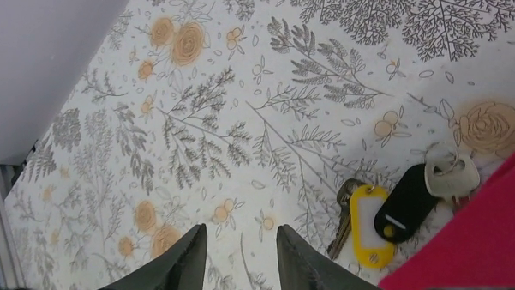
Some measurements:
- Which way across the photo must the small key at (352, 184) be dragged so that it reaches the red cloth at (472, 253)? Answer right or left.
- Right.
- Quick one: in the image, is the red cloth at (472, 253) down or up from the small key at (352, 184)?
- Down.
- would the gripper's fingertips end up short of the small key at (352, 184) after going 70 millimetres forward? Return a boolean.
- False
